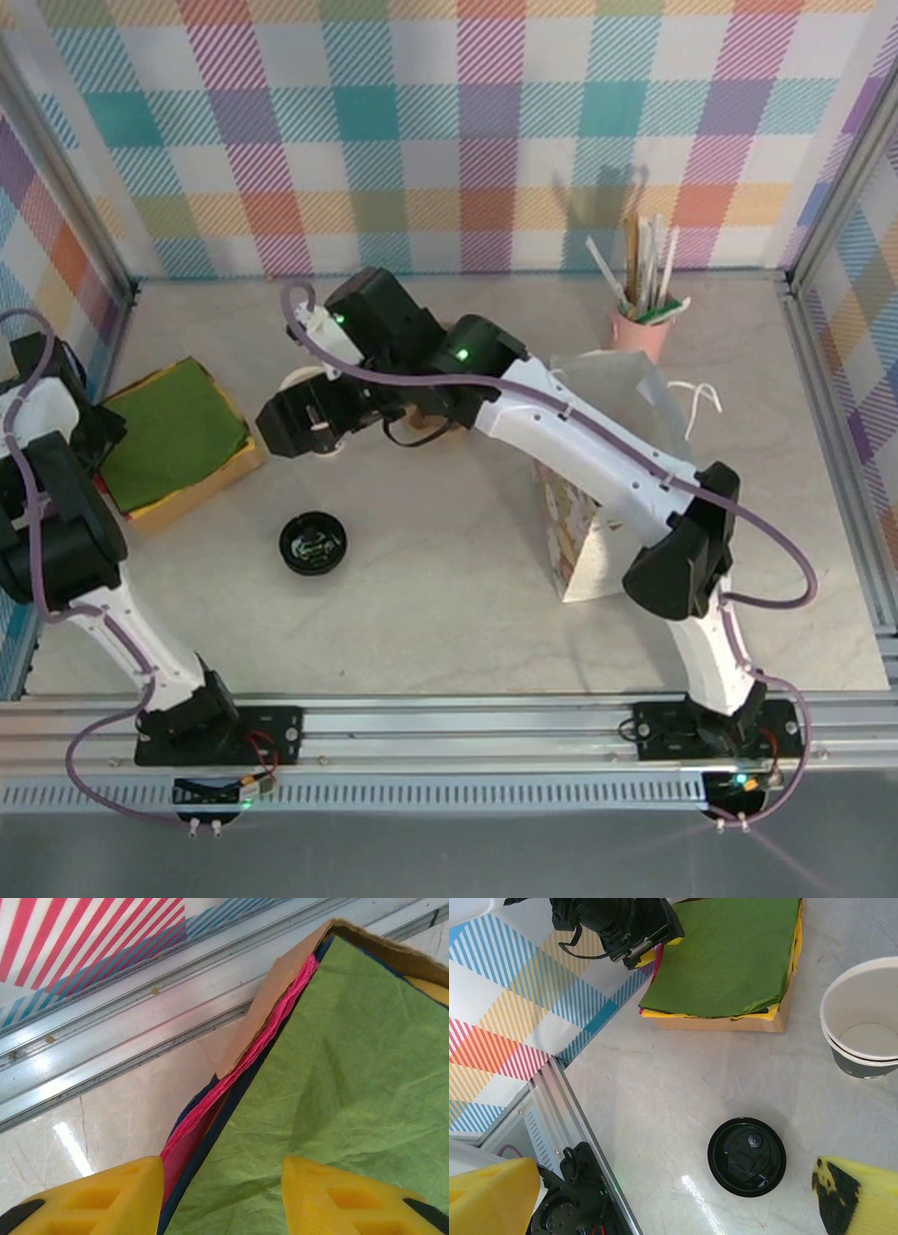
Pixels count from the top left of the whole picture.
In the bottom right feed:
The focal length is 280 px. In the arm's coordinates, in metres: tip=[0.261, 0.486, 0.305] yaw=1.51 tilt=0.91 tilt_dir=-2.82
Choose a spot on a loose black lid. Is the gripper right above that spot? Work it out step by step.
Loose black lid: pixel (747, 1157)
Where the gripper would land: (775, 1170)
Error right in the picture ≈ -0.031 m
Error up in the picture ≈ 0.015 m
Picture right, in the arm's axes = (cos(yaw), sin(yaw)) = (cos(1.51), sin(1.51)) = (0.061, 0.998)
Picture up, in the arm's axes = (-sin(yaw), cos(yaw)) = (-0.998, 0.061)
Move = error right × picture right + error up × picture up = -0.031 × (0.061, 0.998) + 0.015 × (-0.998, 0.061) = (-0.017, -0.030) m
Target = tip + move = (0.261, 0.486) + (-0.017, -0.030) = (0.244, 0.456) m
Distance to move = √((-0.017)² + (-0.030)²) = 0.034 m
Lined up (within 0.02 m)? 0.034 ≥ 0.02, so no
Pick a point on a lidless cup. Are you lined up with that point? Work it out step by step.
Lidless cup: pixel (864, 1068)
Where the gripper would land: (775, 1170)
Error right in the picture ≈ 0.097 m
Error up in the picture ≈ 0.086 m
Picture right, in the arm's axes = (cos(yaw), sin(yaw)) = (cos(1.51), sin(1.51)) = (0.061, 0.998)
Picture up, in the arm's axes = (-sin(yaw), cos(yaw)) = (-0.998, 0.061)
Move = error right × picture right + error up × picture up = 0.097 × (0.061, 0.998) + 0.086 × (-0.998, 0.061) = (-0.080, 0.102) m
Target = tip + move = (0.261, 0.486) + (-0.080, 0.102) = (0.181, 0.588) m
Distance to move = √((-0.080)² + 0.102²) = 0.130 m
Lined up (within 0.02 m)? 0.130 ≥ 0.02, so no
